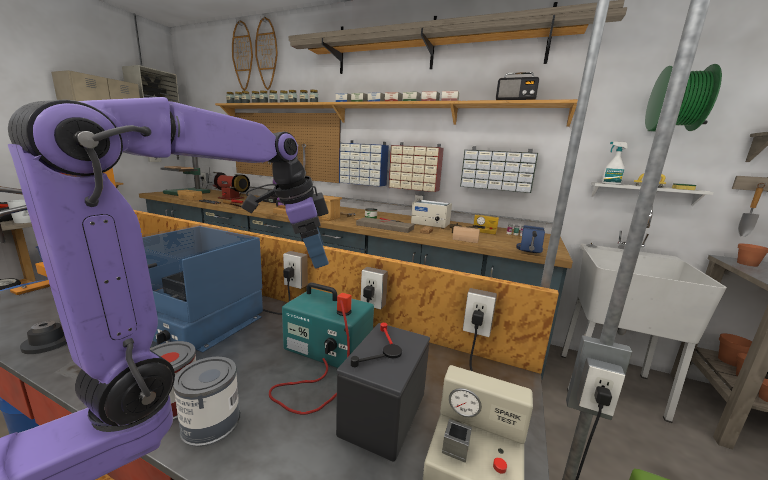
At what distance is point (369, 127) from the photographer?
8.998 feet

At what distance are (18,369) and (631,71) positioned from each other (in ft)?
10.024

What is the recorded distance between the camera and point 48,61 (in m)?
2.590

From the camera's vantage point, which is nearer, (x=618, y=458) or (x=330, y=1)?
(x=618, y=458)

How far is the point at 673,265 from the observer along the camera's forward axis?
6.599 ft

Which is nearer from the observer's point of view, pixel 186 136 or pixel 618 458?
pixel 186 136

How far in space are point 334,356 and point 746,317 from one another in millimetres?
2744

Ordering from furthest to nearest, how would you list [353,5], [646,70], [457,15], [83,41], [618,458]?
[83,41], [353,5], [457,15], [646,70], [618,458]

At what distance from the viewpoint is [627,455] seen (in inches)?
63.01

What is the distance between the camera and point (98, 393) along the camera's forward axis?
35.0 centimetres

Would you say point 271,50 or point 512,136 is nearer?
point 512,136

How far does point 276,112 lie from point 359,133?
3.089 ft

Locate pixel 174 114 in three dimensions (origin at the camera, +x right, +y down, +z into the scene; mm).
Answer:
(-249, -149, 373)

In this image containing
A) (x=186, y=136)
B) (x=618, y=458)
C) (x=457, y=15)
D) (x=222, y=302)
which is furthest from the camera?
(x=457, y=15)

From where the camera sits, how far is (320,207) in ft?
1.942

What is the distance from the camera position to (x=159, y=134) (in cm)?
36.1

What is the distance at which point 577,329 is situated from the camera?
2.438m

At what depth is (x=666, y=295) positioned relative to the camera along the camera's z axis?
1.669 m

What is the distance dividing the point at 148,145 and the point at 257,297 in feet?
2.549

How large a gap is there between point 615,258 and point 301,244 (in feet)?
6.990

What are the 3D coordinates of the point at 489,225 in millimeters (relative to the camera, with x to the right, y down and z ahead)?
(773, -106, 2302)

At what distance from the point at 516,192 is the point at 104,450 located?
2502 millimetres

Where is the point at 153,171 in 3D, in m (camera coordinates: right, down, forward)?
(-2.537, -0.754, 3.457)
